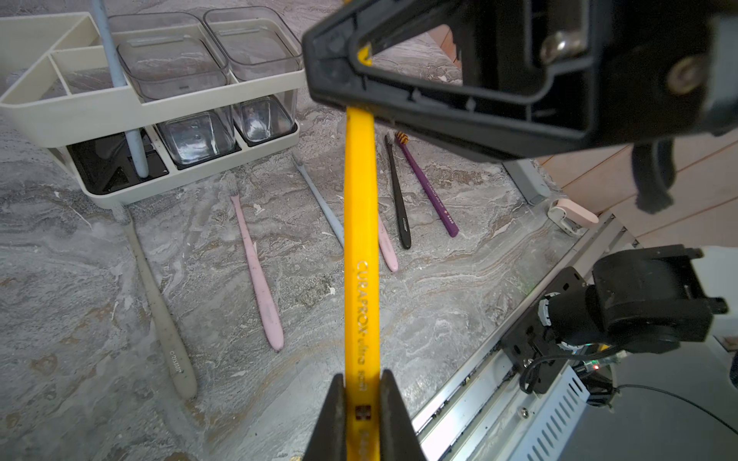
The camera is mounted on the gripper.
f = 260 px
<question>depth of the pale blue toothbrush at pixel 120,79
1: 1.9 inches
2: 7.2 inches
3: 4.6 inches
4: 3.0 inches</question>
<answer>2</answer>
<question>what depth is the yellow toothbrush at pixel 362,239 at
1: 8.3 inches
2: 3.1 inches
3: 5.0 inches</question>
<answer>2</answer>
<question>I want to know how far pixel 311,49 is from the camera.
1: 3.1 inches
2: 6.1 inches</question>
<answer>1</answer>
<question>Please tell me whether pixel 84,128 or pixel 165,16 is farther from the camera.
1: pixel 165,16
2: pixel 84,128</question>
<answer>1</answer>
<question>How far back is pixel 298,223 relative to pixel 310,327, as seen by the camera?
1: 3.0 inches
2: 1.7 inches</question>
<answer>2</answer>
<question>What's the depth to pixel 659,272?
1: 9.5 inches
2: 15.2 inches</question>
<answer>1</answer>
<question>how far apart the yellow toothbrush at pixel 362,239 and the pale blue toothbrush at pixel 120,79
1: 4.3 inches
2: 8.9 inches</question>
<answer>2</answer>
